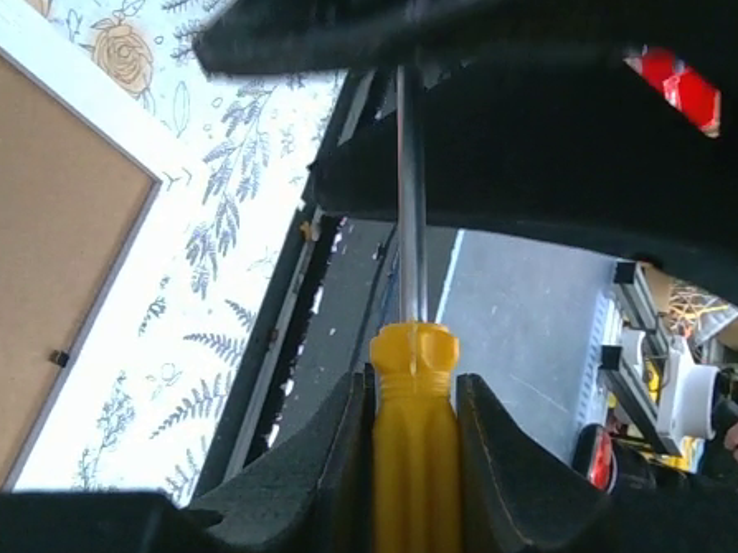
[request] does pixel (624,136) exceed 3 inches in distance from the camera
Answer in JSON.
[reply] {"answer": true}
[request] How much is the distance from pixel (18,113) to pixel (624,136)? Report lengths in inches. No need to be exact. Answer in JSON.
[reply] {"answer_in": 7}
[request] How far does pixel (241,98) lie from the point of view of this shot? Report lengths in inches. No need to be exact. Answer in JSON.
[reply] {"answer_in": 13}
[request] depth of pixel (18,113)
Report lengths in inches. No need to be exact. Answer in JSON.
[reply] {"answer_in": 9}
[request] Say how far pixel (578,392) is from pixel (241,98). Report lengths in inches. No need to be exact. Answer in JSON.
[reply] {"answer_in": 22}
[request] Can you tell how far pixel (562,385) is from the camera? Report lengths in inches. No need to be exact. Answer in JSON.
[reply] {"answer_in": 28}
